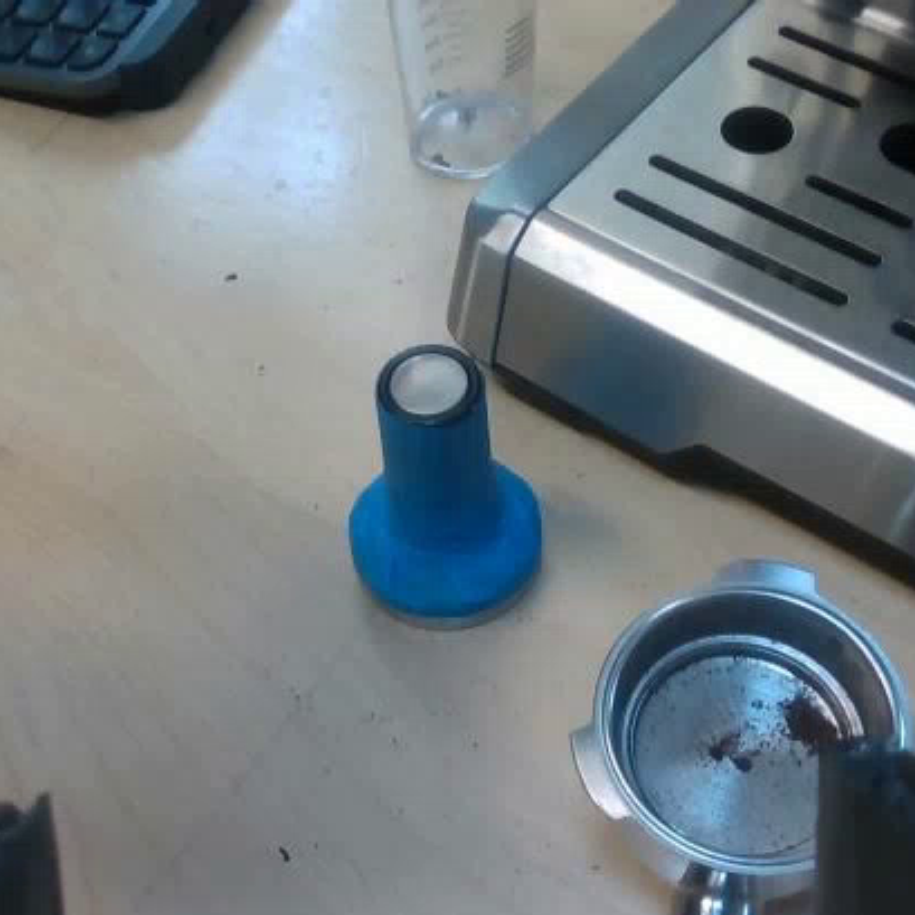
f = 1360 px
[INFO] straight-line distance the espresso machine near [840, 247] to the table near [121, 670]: 211 millimetres
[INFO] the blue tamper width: 42 millimetres
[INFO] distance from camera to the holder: 284 millimetres
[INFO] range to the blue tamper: 329 millimetres
